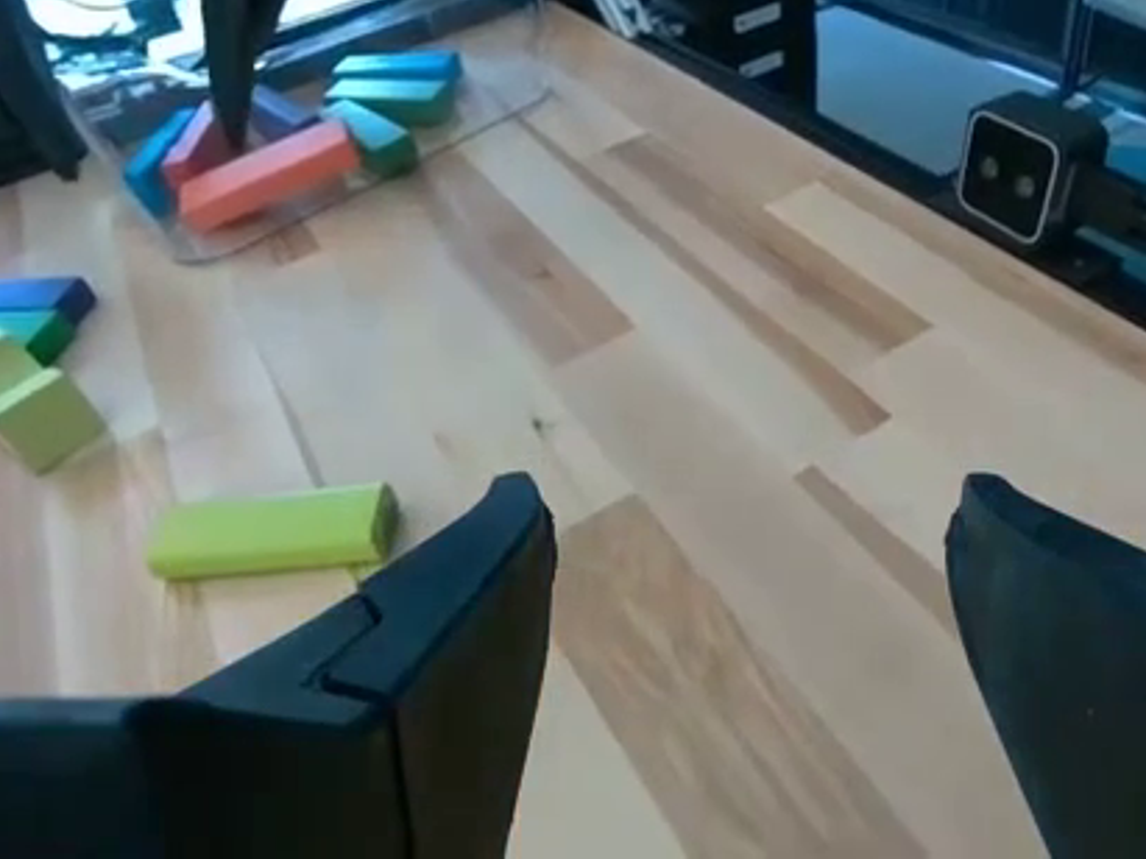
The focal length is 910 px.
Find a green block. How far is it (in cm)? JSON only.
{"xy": [386, 143], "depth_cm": 47.1}
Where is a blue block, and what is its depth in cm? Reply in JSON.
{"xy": [62, 297], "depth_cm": 39.9}
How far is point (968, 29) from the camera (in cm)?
232.8
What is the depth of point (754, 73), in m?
0.770
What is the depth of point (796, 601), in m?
0.258
